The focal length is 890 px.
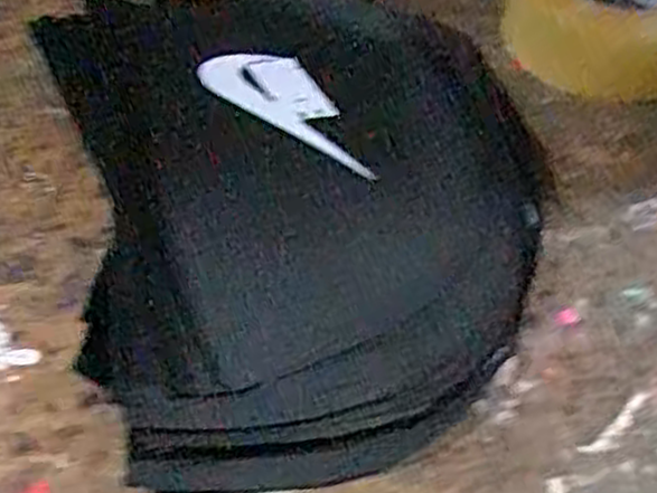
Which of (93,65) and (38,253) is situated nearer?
(38,253)

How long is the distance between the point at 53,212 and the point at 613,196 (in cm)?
33.3

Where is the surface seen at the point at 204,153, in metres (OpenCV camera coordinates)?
(-0.076, -0.057, 0.539)

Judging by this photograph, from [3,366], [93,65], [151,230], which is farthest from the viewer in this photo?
[93,65]

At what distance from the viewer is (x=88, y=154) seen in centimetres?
54.7

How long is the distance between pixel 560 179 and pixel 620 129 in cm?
6.7

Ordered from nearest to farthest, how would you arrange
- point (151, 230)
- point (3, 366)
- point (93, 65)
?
1. point (3, 366)
2. point (151, 230)
3. point (93, 65)

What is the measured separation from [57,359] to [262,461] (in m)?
0.125

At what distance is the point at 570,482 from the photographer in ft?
1.447

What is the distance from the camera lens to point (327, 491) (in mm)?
431

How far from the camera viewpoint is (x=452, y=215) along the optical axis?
19.86 inches

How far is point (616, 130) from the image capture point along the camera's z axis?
574 mm

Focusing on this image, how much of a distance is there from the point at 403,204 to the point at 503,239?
0.188 ft

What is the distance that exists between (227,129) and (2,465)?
0.767 ft

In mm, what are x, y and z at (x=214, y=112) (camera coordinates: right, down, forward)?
(-71, -84, 552)

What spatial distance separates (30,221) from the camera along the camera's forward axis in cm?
52.4

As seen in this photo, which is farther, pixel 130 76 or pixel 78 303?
pixel 130 76

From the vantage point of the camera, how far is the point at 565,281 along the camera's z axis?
19.65 inches

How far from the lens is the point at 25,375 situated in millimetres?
463

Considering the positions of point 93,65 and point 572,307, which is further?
point 93,65

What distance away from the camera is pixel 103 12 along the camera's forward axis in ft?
1.951

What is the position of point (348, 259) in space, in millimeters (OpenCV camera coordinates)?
(11, 7, 493)

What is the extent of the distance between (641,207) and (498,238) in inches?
3.84
